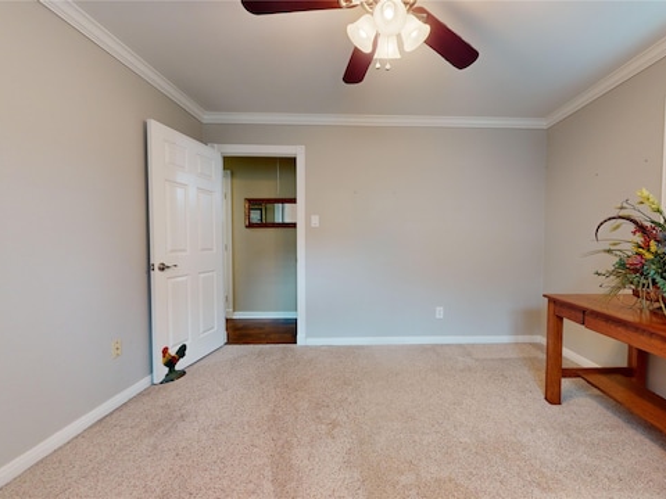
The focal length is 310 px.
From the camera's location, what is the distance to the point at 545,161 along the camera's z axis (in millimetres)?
2855

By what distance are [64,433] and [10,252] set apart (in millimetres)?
966

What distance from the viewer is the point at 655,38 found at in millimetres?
1578

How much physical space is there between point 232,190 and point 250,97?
1844 millimetres

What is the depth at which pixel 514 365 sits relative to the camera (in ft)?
7.92

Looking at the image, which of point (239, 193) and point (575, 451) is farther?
point (239, 193)

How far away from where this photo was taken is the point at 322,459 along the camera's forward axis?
5.01ft

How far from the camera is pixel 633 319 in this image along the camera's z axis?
4.04 feet

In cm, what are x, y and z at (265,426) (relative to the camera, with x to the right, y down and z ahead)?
(-35, 100, 185)

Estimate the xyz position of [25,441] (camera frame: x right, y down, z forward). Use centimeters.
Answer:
(-138, 88, 166)

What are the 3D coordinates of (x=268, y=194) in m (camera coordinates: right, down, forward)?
(-0.81, -0.73, 4.38)

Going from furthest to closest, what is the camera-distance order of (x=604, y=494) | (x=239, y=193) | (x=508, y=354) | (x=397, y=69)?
(x=239, y=193) → (x=508, y=354) → (x=397, y=69) → (x=604, y=494)

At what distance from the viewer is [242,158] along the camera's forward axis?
437 cm

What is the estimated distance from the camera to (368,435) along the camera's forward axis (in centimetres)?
167

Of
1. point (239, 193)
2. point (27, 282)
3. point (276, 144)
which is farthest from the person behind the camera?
point (239, 193)

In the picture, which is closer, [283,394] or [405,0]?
[405,0]

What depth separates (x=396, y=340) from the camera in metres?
3.09

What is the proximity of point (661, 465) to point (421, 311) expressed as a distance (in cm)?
194

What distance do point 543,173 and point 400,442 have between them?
2799mm

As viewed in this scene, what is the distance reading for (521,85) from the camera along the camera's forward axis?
7.26ft

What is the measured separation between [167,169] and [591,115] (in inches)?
131

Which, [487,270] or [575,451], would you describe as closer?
[575,451]

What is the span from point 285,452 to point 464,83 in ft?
8.71
